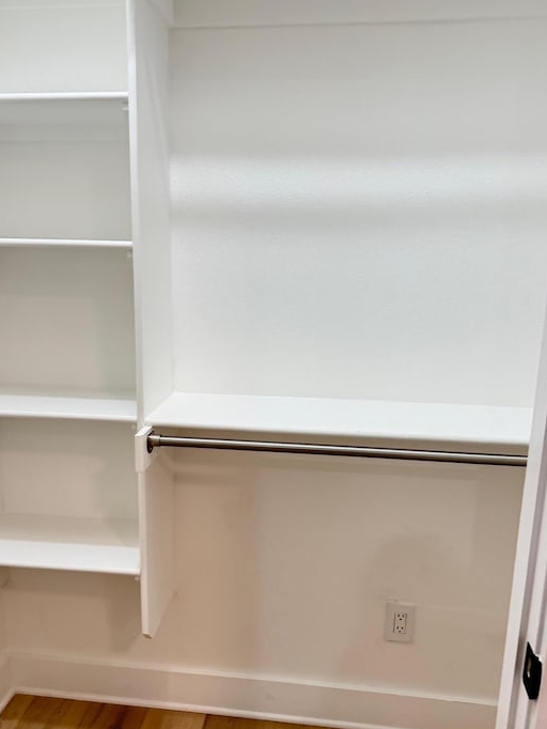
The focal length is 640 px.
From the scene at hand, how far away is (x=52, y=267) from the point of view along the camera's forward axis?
187cm

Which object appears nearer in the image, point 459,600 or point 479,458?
point 479,458

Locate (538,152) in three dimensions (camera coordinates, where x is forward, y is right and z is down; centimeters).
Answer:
(169, 68, -54)

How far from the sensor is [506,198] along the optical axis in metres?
1.71

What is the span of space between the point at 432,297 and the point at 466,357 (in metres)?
0.19

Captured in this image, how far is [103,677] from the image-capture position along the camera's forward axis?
2.07m

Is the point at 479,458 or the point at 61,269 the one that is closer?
the point at 479,458

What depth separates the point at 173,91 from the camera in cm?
178

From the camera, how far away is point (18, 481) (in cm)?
199

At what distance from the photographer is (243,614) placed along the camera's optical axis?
6.51 feet

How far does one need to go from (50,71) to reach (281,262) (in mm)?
825

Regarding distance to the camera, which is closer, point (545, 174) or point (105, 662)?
point (545, 174)

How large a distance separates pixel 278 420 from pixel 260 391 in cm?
25

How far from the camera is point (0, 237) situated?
1875 millimetres

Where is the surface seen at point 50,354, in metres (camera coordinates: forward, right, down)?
(1.92, -0.68, -0.03)

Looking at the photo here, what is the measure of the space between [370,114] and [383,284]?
0.45 m

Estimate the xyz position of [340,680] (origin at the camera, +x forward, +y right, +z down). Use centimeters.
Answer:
(198, 21, 101)

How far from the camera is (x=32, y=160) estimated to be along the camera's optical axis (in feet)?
6.00

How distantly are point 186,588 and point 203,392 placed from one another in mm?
641

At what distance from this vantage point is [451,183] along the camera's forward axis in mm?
1726

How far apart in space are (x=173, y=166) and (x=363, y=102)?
1.78 ft
